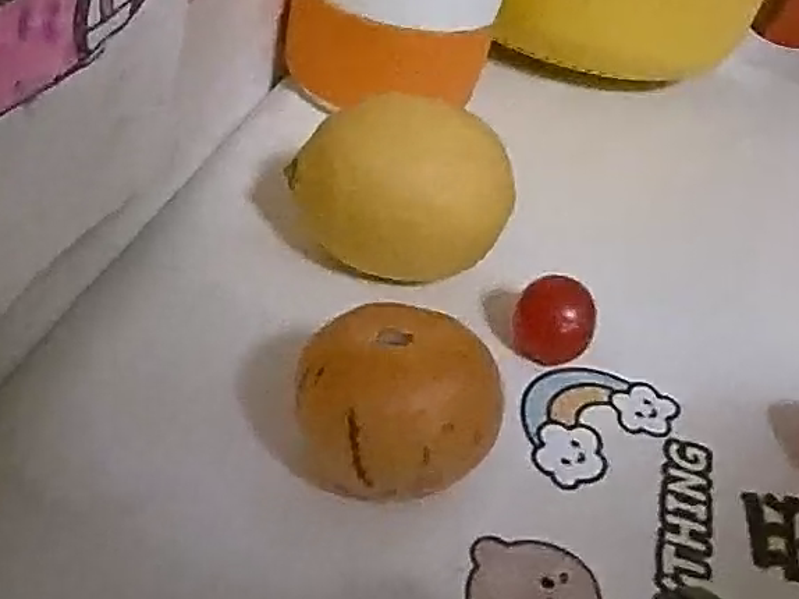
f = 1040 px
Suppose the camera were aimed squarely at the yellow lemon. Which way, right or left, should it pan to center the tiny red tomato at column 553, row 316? Right.
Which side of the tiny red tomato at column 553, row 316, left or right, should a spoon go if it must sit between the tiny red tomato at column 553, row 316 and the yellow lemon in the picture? Left.
